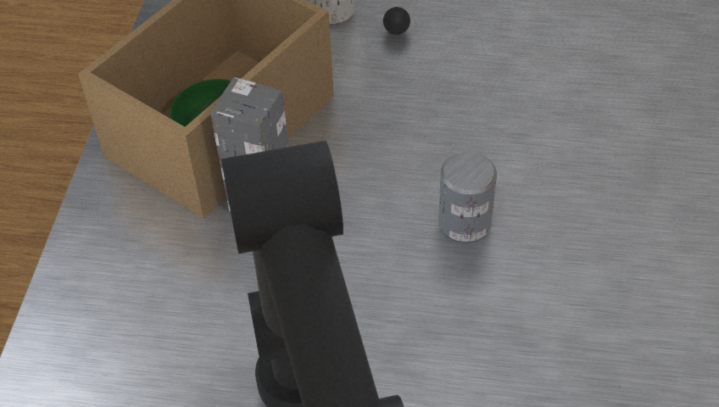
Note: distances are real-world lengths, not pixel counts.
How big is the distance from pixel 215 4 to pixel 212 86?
0.124 m

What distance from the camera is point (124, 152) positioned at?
153.8cm

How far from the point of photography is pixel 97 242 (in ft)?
4.899

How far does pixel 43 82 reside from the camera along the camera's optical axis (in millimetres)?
2612

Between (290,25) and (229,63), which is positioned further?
(229,63)

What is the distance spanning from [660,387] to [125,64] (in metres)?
0.844

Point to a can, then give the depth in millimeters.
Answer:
[466, 196], 1396 millimeters

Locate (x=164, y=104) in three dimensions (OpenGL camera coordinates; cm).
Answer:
(-29.7, 15.1, -163.8)

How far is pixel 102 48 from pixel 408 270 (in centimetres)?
150.4

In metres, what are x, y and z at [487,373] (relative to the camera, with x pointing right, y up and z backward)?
(0.160, -0.213, -1.345)

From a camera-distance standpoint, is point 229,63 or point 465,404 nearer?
point 465,404

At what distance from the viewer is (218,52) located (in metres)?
1.689

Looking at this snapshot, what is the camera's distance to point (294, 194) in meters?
0.845

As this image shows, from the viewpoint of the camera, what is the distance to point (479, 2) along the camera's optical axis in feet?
5.880

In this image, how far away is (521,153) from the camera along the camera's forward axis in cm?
157.8

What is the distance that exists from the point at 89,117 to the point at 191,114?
0.996 m

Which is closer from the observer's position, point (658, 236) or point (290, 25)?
point (658, 236)

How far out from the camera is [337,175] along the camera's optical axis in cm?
156.0
